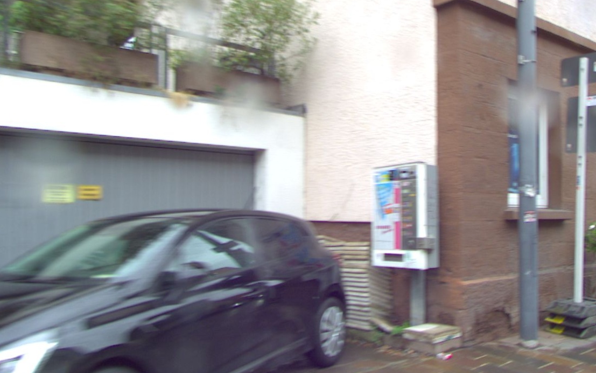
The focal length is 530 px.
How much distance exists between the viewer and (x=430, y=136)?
5.75 metres

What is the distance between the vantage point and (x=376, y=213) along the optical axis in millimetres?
5709

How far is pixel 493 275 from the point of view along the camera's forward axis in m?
5.63

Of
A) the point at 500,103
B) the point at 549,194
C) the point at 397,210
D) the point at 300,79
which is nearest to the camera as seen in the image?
the point at 397,210

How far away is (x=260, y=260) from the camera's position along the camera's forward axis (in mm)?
4085

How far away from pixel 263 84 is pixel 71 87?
2.52m

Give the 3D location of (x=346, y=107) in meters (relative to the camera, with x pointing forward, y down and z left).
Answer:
(6.86, -0.97, -0.64)

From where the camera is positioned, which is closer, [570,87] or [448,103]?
[448,103]

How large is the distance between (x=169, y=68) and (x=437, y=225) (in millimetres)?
3935

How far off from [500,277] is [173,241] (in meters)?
3.79

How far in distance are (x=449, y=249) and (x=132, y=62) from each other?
4.06 metres

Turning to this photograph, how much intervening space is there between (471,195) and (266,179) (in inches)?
109

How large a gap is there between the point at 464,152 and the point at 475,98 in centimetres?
60

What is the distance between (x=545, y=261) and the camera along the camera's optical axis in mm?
6297

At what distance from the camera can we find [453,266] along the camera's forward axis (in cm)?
546

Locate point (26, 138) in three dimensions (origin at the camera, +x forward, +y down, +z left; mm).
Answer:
(5600, -474, 2791)

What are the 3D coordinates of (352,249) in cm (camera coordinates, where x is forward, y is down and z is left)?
(612, 70, -64)

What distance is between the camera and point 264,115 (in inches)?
279

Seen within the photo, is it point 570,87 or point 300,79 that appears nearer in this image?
point 570,87

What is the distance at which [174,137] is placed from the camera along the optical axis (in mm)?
6317

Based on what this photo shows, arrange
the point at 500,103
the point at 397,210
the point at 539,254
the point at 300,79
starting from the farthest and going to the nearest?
the point at 300,79
the point at 539,254
the point at 500,103
the point at 397,210

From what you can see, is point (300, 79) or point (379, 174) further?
point (300, 79)

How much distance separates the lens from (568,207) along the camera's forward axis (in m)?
6.45
